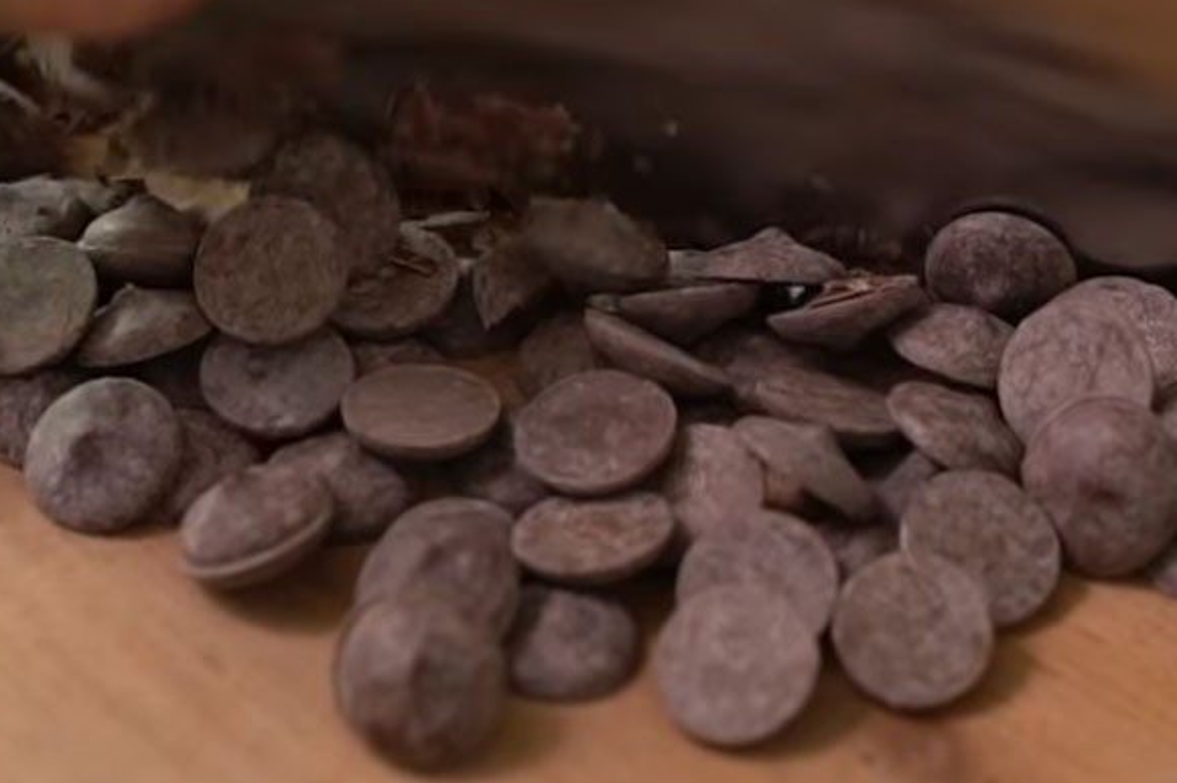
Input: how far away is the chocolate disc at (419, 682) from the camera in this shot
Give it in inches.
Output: 13
